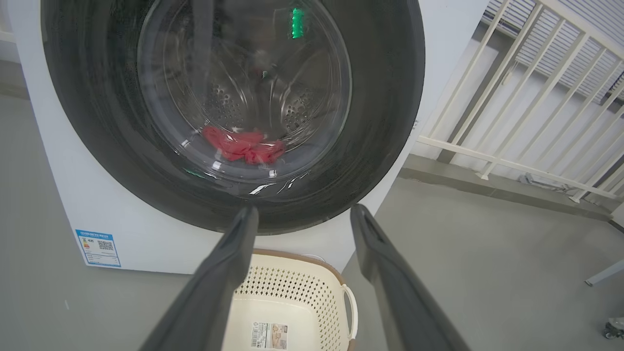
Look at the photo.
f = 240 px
| depth diff the spot at (358, 188) - the spot at (122, 19) | 5.8 in. |
| estimated depth of the spot at (66, 158) | 14.3 in. |
| the spot at (368, 175) z distance from camera | 15.8 in. |
| straight-line distance the spot at (529, 218) to the spot at (528, 122) | 24.8 in. |
| the spot at (66, 158) to the spot at (358, 188) dist | 19.0 in. |
